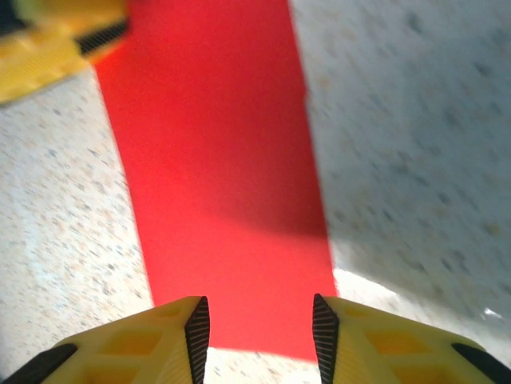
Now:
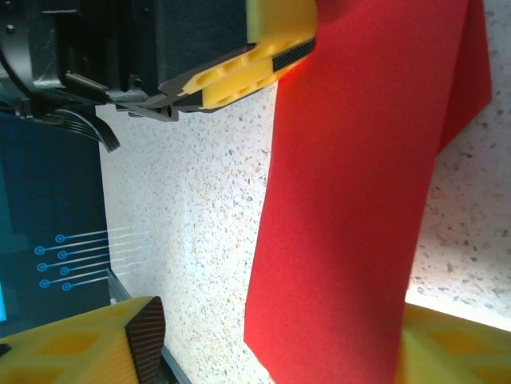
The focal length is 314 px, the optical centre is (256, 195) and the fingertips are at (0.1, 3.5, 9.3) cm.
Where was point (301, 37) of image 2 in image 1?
[104, 15]
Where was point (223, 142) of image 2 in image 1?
[41, 140]
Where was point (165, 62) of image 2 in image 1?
out of view
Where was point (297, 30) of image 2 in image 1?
[93, 5]
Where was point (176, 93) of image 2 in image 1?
out of view
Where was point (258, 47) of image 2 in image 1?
[40, 26]
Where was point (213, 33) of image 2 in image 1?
out of view
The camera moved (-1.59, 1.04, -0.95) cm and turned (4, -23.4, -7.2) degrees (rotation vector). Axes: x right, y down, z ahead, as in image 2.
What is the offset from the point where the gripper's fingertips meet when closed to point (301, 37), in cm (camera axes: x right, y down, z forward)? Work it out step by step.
In image 1: (104, 15)
Lens distortion: small
Corrected for the turn = (104, 15) rotated by (-4, 23.4, 7.2) degrees = (264, 49)
Shift in x = 264 - 301 = -37 px
Pixels from centre = 264 - 256 = 8 px
Depth = (focal length × move right - pixels from centre × move ahead) / shift = (314 × (-1.59) - 8 × (-0.95)) / (-37) = (-499.26 - (-7.6)) / (-37) = -491.66 / (-37) = 13.3 cm
Right of the camera = (x - centre x) × depth / focal length = (301 - 256) × 13.3 / 314 = 1.9 cm
Down from the camera = (y - centre y) × depth / focal length = (37 - 195) × 13.3 / 314 = -6.7 cm
Offset = (right, down, depth) - fingertips = (1.9, -6.7, 13.3) - (0.1, 3.5, 9.3) = (1.8, -10.2, 4.0) cm
If I closed now, would that point be between the fingertips? no
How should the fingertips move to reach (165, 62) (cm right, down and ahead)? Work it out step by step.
In image 1: out of view, so can't triangulate
Depth by eye ≈ 11.2 cm
Right of the camera = (x - centre x) × depth / focal length = (165 - 256) × 11.2 / 314 = -3.2 cm
Down from the camera = (y - centre y) × depth / focal length = (62 - 195) × 11.2 / 314 = -4.7 cm
Offset = (right, down, depth) - fingertips = (-3.2, -4.7, 11.2) - (0.1, 3.5, 9.3) = (-3.3, -8.2, 1.9) cm
If I closed now, would that point be between the fingertips? no
